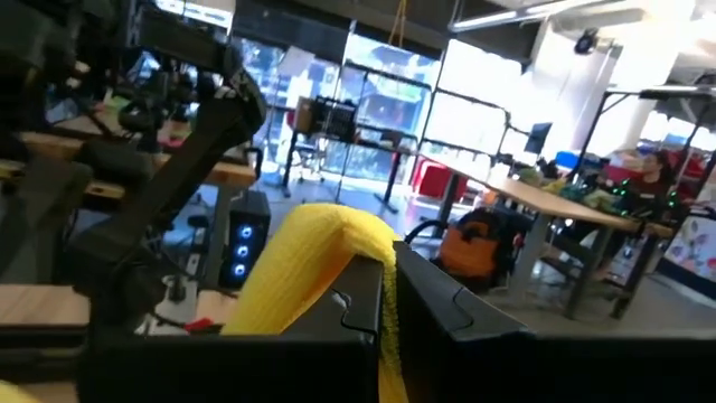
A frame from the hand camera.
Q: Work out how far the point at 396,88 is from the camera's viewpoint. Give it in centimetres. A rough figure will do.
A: Roughly 474 cm
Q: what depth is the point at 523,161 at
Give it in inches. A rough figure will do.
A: Roughly 155 in
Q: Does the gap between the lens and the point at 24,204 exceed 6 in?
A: Yes
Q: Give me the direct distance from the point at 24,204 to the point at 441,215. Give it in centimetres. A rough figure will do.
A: Roughly 353 cm
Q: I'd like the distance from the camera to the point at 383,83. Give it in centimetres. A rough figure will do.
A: Roughly 469 cm
